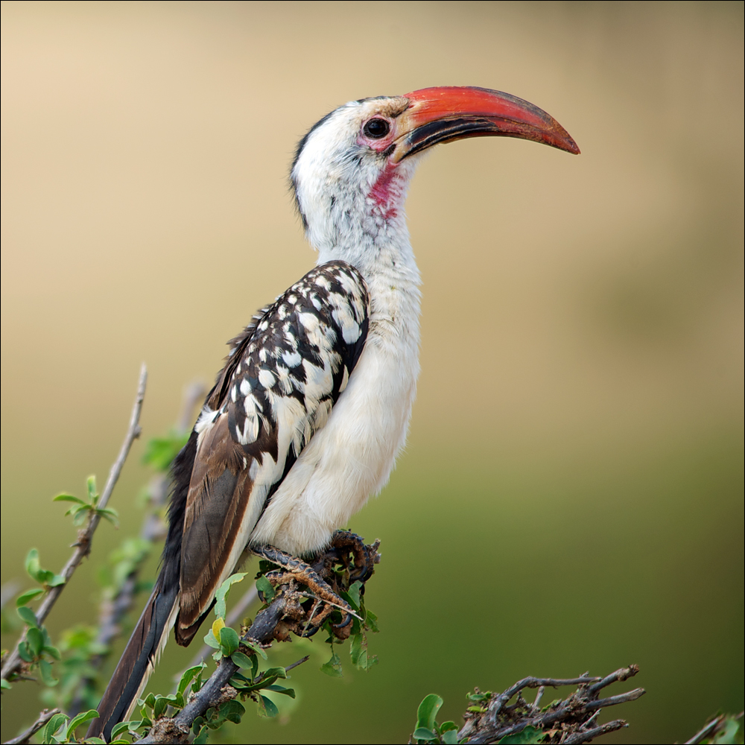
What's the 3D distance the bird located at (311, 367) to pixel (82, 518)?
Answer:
129 mm.
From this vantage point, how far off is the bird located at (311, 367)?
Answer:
486 mm.
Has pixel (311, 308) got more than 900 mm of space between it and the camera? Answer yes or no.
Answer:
No.
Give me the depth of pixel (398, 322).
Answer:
497 mm.
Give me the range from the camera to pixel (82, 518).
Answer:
487 mm.
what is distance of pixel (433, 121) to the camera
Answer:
530 mm.
